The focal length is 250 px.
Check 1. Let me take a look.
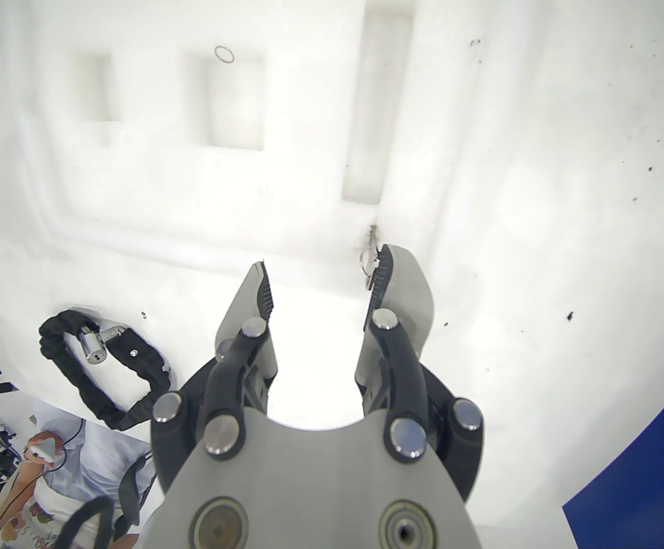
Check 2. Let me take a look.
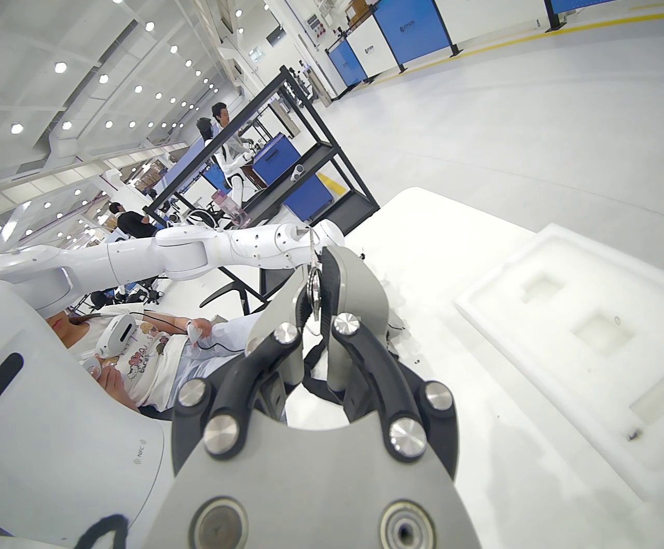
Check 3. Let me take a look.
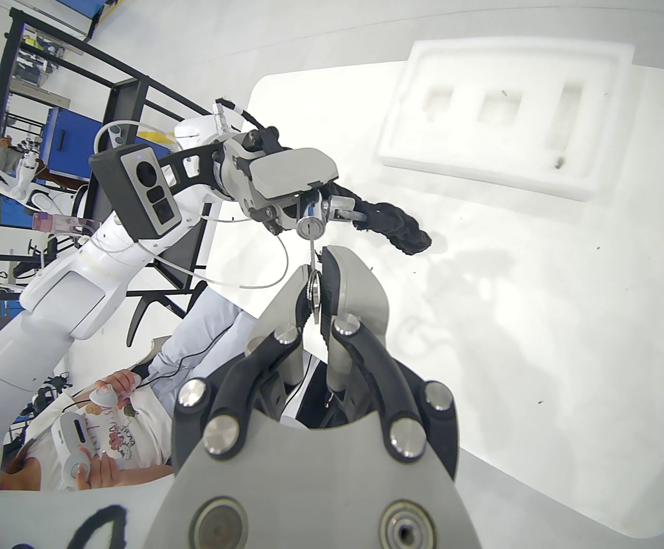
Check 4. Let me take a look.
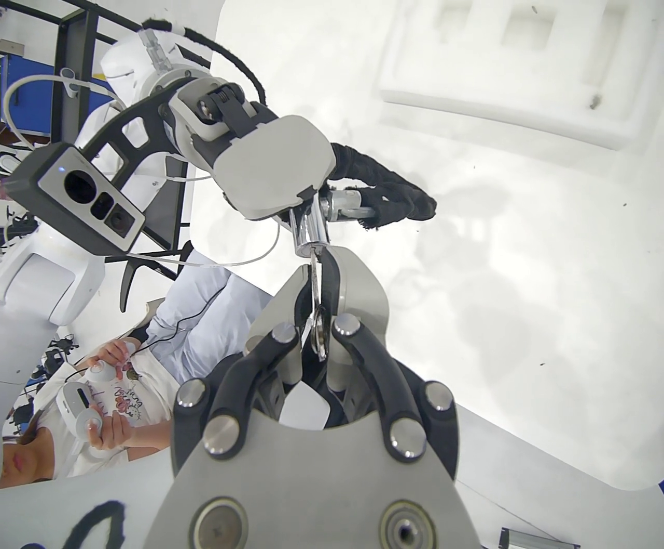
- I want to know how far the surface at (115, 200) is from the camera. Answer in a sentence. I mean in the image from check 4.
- In camera coordinates, the surface at (115, 200) has a depth of 6.1in.
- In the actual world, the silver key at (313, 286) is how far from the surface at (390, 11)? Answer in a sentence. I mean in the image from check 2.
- The distance from the silver key at (313, 286) to the surface at (390, 11) is 191.7in.
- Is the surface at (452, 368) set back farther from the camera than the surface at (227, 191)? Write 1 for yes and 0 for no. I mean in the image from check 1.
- 1
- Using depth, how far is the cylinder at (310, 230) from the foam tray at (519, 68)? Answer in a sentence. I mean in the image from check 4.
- The distance from the cylinder at (310, 230) to the foam tray at (519, 68) is 13.8in.
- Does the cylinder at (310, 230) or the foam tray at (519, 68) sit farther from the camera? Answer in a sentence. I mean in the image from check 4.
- Of the cylinder at (310, 230) and the foam tray at (519, 68), the more remote from the camera is the foam tray.
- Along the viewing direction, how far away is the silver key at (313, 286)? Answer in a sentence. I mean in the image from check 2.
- The distance between the lens and the silver key at (313, 286) is 4.5in.
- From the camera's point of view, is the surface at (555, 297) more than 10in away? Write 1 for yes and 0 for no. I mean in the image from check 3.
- 1
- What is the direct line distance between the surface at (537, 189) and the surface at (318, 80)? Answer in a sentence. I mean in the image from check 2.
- Measured point to point, the surface at (537, 189) and the surface at (318, 80) are 222.1in apart.
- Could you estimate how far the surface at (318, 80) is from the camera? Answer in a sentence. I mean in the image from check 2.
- The surface at (318, 80) lies at roughly 207.3in from the camera.
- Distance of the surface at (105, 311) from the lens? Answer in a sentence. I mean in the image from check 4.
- In camera coordinates, the surface at (105, 311) has a depth of 100.9in.
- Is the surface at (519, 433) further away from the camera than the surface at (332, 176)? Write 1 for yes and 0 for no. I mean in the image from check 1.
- 1
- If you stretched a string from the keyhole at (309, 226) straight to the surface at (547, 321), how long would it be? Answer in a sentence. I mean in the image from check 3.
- A straight line from the keyhole at (309, 226) to the surface at (547, 321) would be 14.9in long.
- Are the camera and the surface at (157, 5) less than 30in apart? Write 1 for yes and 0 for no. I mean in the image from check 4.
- 0
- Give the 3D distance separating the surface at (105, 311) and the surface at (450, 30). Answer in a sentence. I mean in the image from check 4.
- The straight-line distance between the surface at (105, 311) and the surface at (450, 30) is 136.5in.
